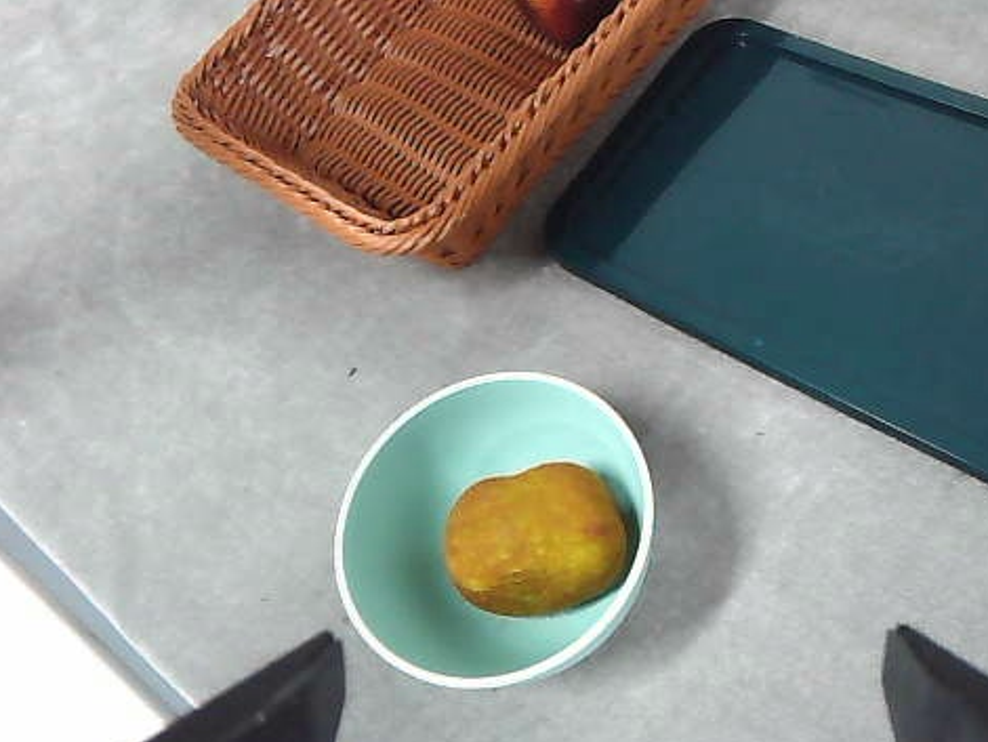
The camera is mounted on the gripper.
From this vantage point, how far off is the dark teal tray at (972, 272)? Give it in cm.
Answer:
39.8 cm
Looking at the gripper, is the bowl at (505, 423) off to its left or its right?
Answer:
Left
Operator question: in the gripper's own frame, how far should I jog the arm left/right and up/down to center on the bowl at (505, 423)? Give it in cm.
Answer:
4.5 cm to the left; 6.5 cm down
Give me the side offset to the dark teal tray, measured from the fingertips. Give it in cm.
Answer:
15.0 cm to the right
